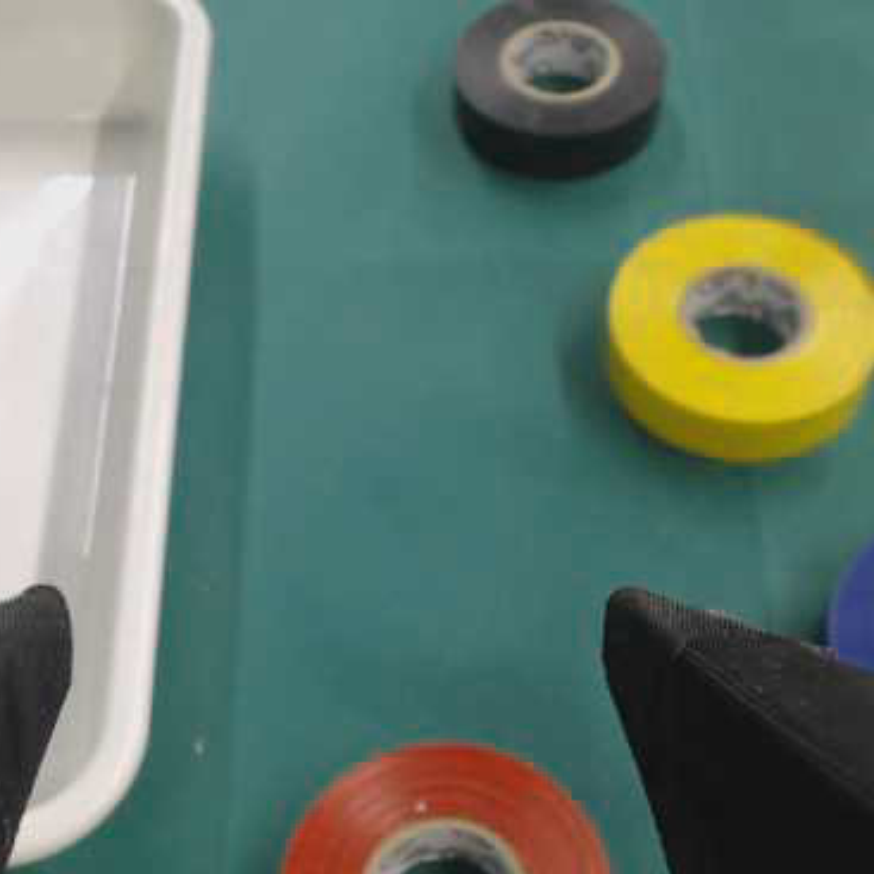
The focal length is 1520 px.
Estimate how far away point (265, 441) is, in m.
0.43
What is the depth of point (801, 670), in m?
0.13
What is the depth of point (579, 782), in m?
0.37
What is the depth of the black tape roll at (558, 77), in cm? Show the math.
Physical span ≈ 6.2 cm
Edges: (458, 89), (660, 89)
Apparent span = 660 − 458 = 202 px
Distance = focal length × physical span / apparent span = 1520 × 6.2 / 202 = 46.7 cm
